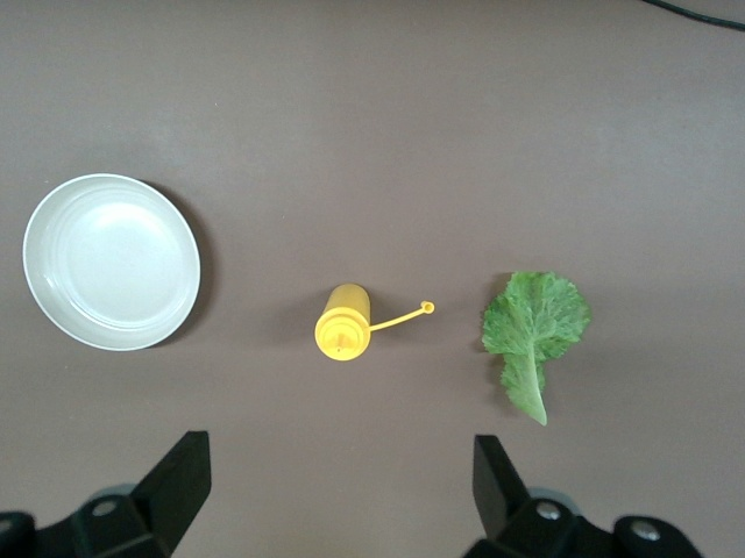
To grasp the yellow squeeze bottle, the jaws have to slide left.
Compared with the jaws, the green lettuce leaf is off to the right.
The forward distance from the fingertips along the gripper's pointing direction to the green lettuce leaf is 34 cm.
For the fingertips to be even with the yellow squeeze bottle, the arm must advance 21 cm.
